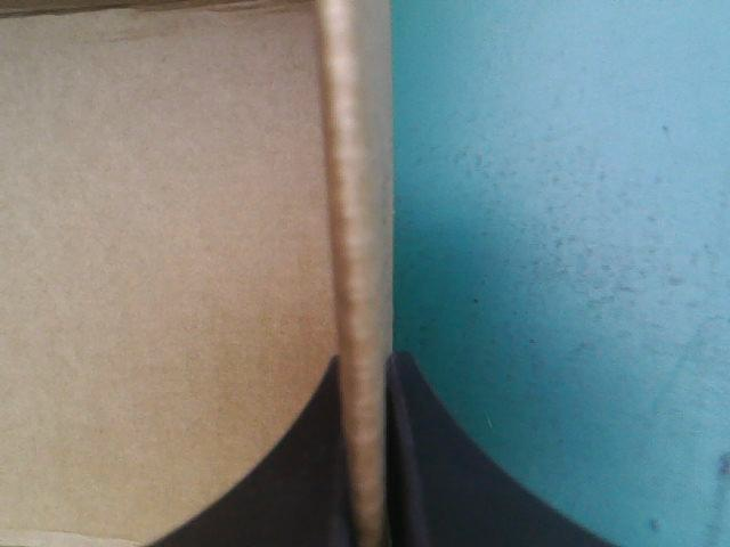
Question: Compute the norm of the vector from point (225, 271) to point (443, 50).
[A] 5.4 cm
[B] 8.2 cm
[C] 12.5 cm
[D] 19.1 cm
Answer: [D] 19.1 cm

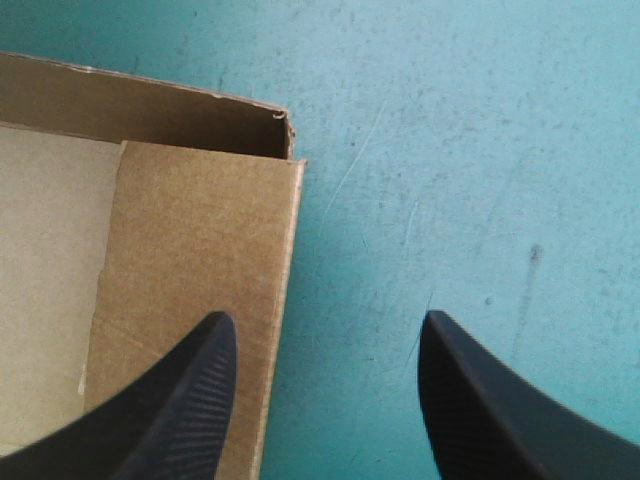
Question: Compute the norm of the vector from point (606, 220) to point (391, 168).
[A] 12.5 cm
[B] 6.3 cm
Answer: [A] 12.5 cm

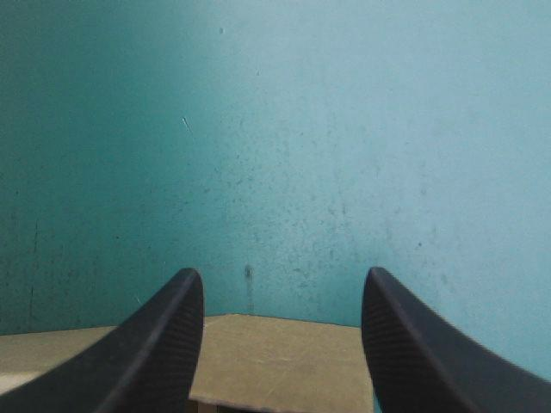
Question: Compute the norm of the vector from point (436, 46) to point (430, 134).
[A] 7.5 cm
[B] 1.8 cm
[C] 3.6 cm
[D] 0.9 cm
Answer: [A] 7.5 cm

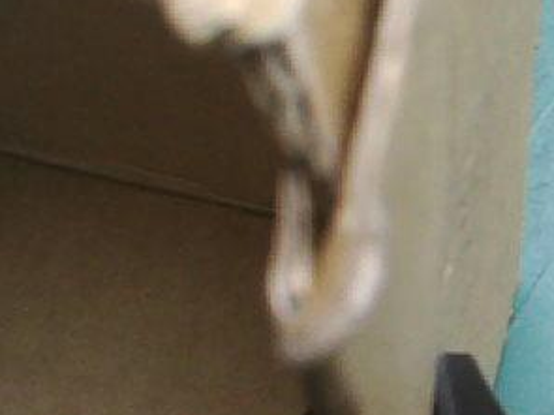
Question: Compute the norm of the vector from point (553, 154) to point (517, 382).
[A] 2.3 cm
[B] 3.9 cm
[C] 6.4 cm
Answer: [C] 6.4 cm

